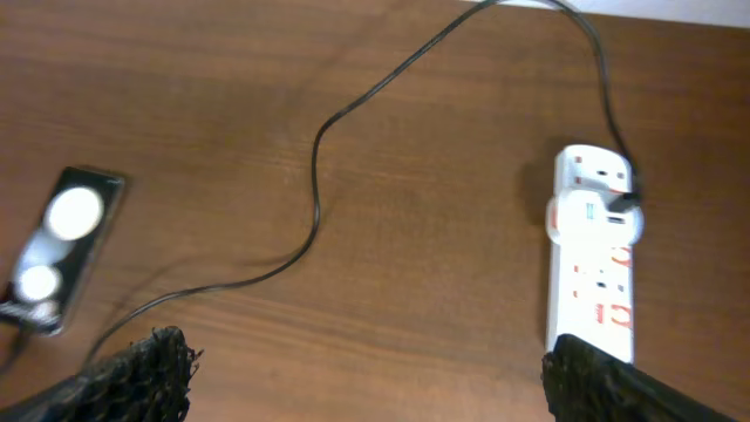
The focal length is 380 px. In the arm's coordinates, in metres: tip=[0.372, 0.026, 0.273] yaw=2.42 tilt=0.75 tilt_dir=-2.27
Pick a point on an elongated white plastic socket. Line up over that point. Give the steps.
Elongated white plastic socket: at (593, 293)
Spot straight below the gripper: (378, 340)
Gap right in the image ≈ 0.190 m
Gap up in the image ≈ 0.039 m
Image right, in the arm's axes = (cos(yaw), sin(yaw)) = (cos(2.42), sin(2.42)) = (-0.751, 0.661)
Image up, in the arm's axes = (-sin(yaw), cos(yaw)) = (-0.661, -0.751)
Move = gap right * image right + gap up * image up = 0.190 * (-0.751, 0.661) + 0.039 * (-0.661, -0.751) = (-0.168, 0.096) m
Target = tip + move = (0.372, 0.026) + (-0.168, 0.096) = (0.204, 0.122) m
Length of the move = sqrt((-0.168)^2 + 0.096^2) = 0.193 m
Lined up before moving (within 0.02 m)? 0.193 >= 0.02, so no
